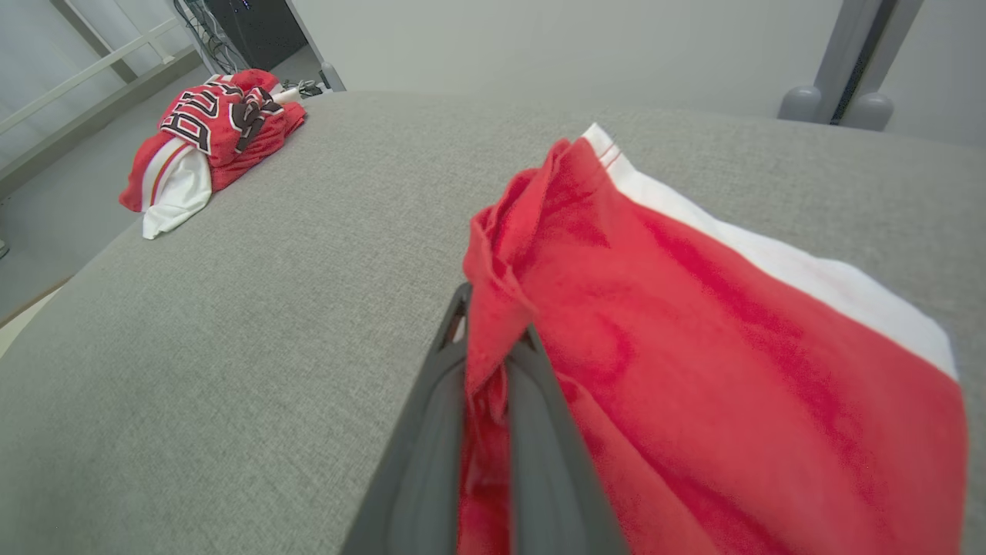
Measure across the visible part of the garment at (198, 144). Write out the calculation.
Physical size ≈ 21.4 cm
Edges: (122, 204), (277, 83)
Size in the image = sqrt((277 - 122)^2 + (204 - 83)^2) = 197 px
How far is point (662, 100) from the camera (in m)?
0.535
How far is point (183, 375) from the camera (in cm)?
22.1
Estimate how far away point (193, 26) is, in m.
1.669
